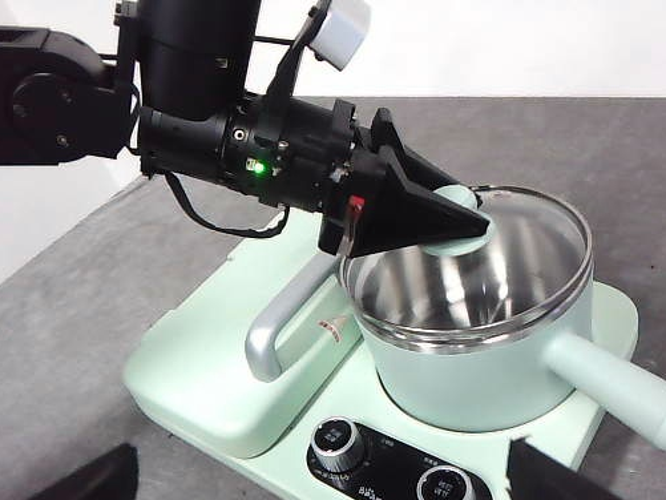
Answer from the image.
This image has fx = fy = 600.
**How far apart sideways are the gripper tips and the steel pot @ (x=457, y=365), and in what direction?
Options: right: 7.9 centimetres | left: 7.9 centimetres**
right: 7.9 centimetres

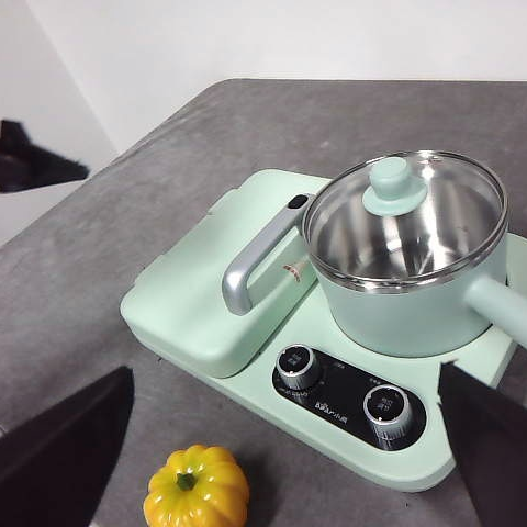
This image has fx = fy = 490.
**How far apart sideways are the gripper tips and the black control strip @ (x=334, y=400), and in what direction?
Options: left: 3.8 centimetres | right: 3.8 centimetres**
right: 3.8 centimetres

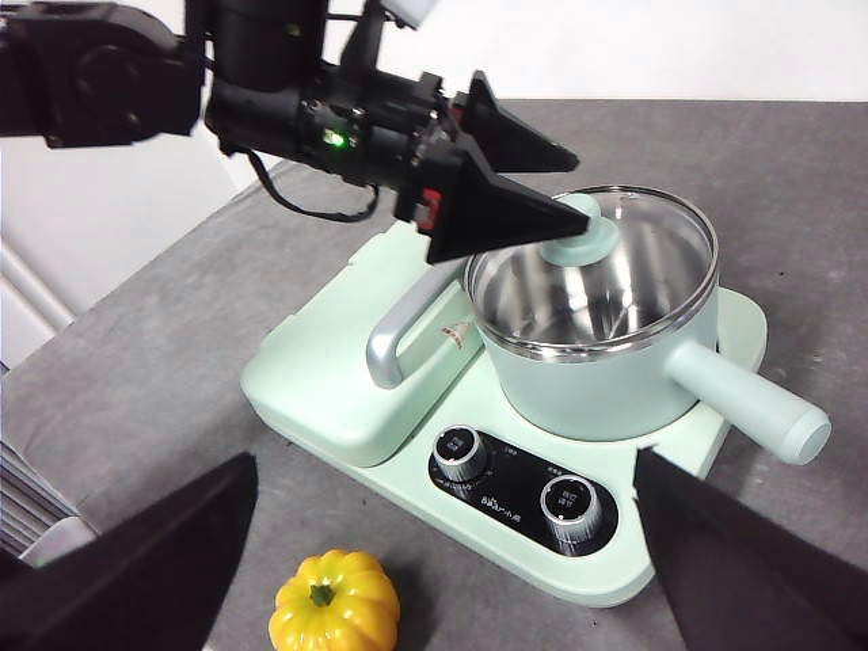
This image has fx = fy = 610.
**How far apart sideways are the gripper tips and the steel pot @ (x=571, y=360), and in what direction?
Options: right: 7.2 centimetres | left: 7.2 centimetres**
right: 7.2 centimetres

